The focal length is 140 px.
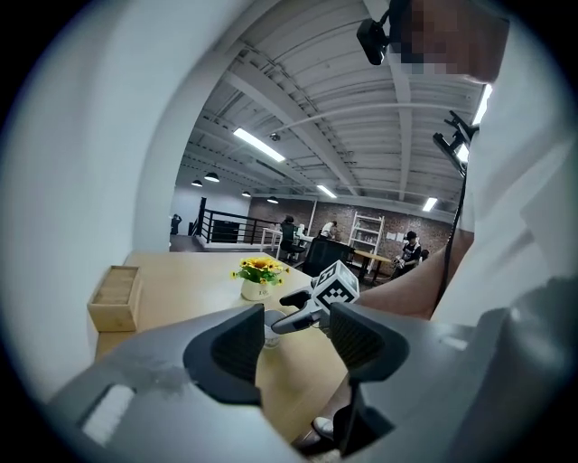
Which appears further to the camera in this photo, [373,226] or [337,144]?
[373,226]

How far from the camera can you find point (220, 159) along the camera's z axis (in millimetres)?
4079

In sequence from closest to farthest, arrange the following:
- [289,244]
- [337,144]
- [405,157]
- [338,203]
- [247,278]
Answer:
[247,278]
[405,157]
[337,144]
[289,244]
[338,203]

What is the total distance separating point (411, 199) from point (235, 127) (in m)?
5.352

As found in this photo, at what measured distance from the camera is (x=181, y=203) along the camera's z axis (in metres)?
4.421

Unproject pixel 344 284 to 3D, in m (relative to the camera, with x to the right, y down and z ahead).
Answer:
(0.092, 0.090, 0.218)

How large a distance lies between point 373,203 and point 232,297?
497.8 cm

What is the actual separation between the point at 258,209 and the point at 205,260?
16.815 ft

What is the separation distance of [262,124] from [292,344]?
3253 millimetres

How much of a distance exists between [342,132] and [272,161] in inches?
86.68

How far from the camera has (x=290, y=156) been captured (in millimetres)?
3454

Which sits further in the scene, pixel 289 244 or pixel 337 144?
pixel 289 244

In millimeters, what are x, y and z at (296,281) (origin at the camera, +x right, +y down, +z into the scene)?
(34, 287, 765)

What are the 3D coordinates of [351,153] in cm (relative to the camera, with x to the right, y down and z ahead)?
(135.4, -176.0, 264.0)

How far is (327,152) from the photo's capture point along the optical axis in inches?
98.59

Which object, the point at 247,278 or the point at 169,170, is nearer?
the point at 247,278

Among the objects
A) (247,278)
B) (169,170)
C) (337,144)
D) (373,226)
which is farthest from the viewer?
(373,226)

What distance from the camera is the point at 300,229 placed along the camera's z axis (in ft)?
13.076

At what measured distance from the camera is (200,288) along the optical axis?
1.539ft

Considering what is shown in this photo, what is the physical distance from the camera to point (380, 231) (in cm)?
389.0

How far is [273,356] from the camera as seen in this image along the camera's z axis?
271mm

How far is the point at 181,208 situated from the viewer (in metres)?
4.416

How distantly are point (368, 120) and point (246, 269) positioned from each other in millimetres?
2627
